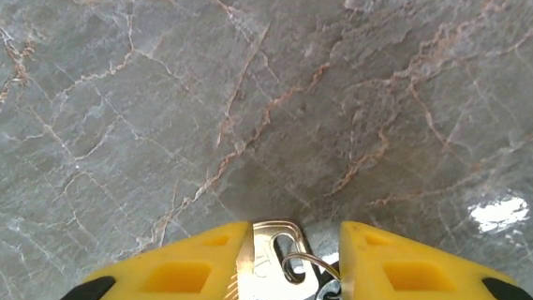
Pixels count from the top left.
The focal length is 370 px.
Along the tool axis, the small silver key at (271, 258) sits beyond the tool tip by 0.005 meters.
